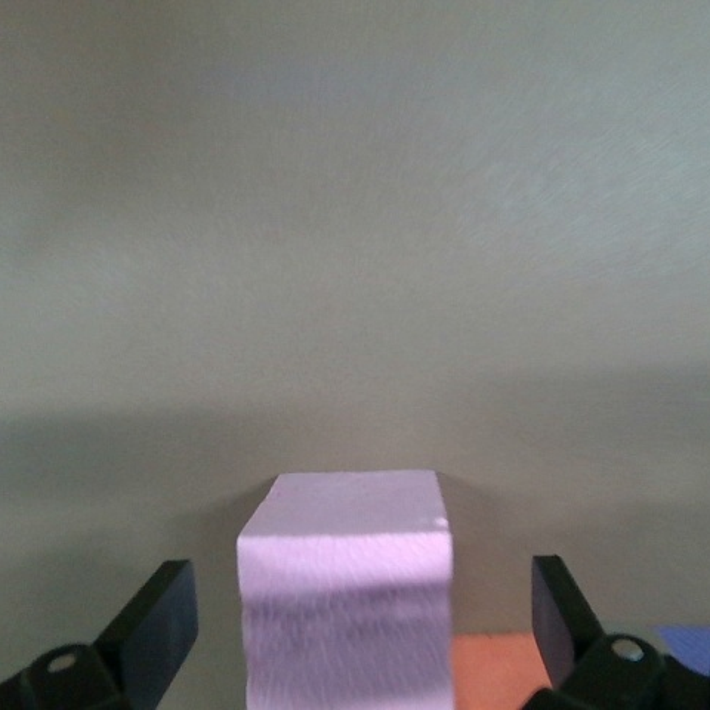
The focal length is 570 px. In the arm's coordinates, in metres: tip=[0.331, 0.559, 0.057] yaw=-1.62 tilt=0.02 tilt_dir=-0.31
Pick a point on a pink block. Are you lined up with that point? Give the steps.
Pink block: pixel (345, 553)
Going straight down, the gripper lands at: (365, 565)
Offset right in the picture ≈ -0.005 m
Offset up in the picture ≈ 0.004 m
Picture right, in the arm's axes = (cos(yaw), sin(yaw)) = (cos(-1.62), sin(-1.62)) = (-0.049, -0.999)
Picture up, in the arm's axes = (-sin(yaw), cos(yaw)) = (0.999, -0.049)
Move = offset right × picture right + offset up × picture up = -0.005 × (-0.049, -0.999) + 0.004 × (0.999, -0.049) = (0.004, 0.005) m
Goal = tip + move = (0.331, 0.559) + (0.004, 0.005) = (0.335, 0.564) m
Distance to move = √(0.004² + 0.005²) = 0.006 m
Lined up (within 0.02 m)? 0.006 < 0.02, so yes
